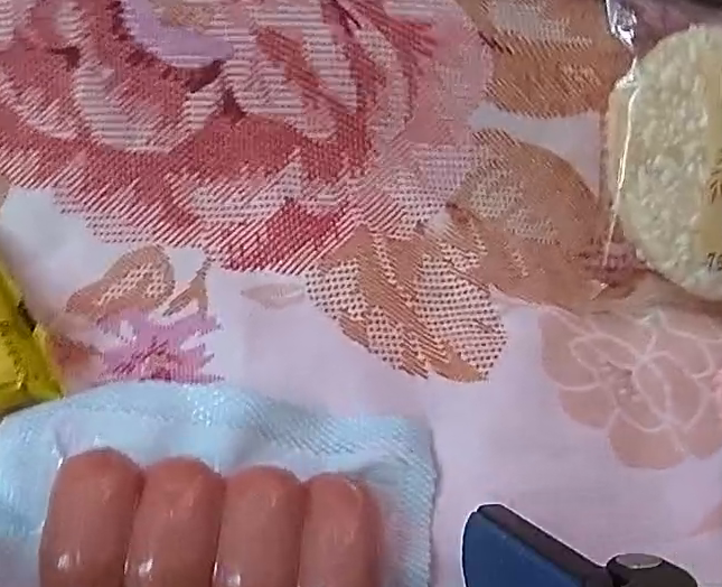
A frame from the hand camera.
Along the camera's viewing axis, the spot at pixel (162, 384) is 6.6 inches out.
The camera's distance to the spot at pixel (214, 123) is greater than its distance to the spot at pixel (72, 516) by 2.9 inches.
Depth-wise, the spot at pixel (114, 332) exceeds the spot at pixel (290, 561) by 1.8 inches.
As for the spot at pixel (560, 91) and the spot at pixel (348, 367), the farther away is the spot at pixel (560, 91).
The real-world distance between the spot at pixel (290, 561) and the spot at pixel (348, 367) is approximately 2.1 inches.
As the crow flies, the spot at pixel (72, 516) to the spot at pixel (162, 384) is 1.5 inches.
